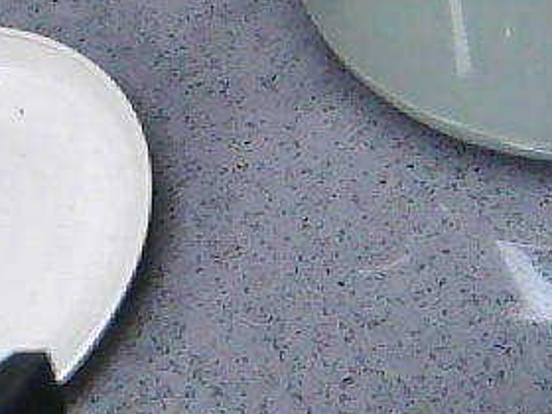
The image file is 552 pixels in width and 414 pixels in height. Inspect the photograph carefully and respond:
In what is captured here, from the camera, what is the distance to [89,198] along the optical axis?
0.397 m

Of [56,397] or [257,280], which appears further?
[257,280]

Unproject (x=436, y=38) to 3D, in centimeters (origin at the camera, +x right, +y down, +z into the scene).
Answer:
(5.2, -5.5, 31.5)

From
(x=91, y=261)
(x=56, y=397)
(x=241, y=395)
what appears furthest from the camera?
(x=91, y=261)

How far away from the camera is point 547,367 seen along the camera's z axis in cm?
33.9

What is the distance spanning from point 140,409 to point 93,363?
0.087ft

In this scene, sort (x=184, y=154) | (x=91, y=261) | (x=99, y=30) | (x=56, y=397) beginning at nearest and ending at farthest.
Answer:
(x=56, y=397), (x=91, y=261), (x=184, y=154), (x=99, y=30)

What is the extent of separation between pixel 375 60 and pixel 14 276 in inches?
6.35

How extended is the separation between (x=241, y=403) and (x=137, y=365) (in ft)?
0.139

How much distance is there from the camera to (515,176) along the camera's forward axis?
1.241 feet

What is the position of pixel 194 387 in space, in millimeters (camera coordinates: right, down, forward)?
(-29, 65, 360)

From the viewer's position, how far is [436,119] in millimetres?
354

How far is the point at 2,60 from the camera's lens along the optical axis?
42.9 cm

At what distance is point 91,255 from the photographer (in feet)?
1.259

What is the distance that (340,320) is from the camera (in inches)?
14.28

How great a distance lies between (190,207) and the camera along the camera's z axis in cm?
39.9

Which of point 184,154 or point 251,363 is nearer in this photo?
point 251,363

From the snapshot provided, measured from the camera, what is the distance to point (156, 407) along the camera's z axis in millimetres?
359

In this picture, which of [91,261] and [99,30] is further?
[99,30]

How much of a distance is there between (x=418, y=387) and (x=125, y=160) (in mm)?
144

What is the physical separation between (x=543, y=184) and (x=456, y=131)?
0.046 meters

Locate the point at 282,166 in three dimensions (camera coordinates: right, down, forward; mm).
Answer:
(3, -16, 401)

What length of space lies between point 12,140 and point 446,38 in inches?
7.83
